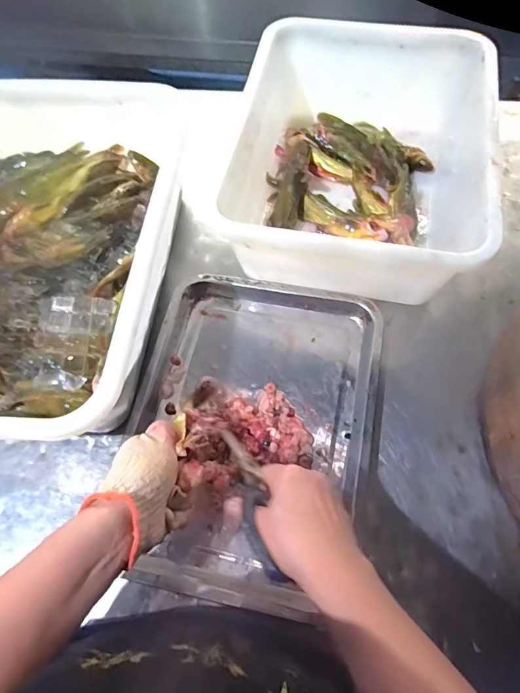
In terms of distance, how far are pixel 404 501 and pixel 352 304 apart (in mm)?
228

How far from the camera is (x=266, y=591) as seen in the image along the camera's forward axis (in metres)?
0.407

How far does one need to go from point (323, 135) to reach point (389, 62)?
12.5 cm

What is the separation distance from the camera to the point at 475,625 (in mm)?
396

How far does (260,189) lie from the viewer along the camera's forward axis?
0.589 metres

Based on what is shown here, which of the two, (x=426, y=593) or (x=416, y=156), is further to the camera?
(x=416, y=156)

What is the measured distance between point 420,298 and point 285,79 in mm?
373

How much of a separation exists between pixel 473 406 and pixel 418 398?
2.31 inches

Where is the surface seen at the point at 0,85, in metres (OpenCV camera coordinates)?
(-0.345, -0.347, 0.579)

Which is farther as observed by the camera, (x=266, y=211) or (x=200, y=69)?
(x=200, y=69)

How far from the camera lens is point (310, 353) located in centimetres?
52.2

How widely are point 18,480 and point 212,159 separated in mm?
411

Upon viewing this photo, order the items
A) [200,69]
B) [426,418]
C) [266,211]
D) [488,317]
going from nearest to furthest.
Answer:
[426,418] → [488,317] → [266,211] → [200,69]

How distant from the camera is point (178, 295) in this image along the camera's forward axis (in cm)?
54.2

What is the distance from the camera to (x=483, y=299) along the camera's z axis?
53.8 cm

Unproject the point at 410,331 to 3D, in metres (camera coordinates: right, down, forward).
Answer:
(0.182, -0.018, 0.526)

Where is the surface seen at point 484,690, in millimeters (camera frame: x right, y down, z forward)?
(194, 298, 378)

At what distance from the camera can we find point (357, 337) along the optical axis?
1.708 ft

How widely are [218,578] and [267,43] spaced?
0.641 metres

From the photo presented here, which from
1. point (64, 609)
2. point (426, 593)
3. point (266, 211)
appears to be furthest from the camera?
point (266, 211)

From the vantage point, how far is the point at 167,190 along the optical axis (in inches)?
18.02

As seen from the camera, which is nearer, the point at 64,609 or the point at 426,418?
the point at 64,609

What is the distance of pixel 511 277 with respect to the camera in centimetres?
55.2
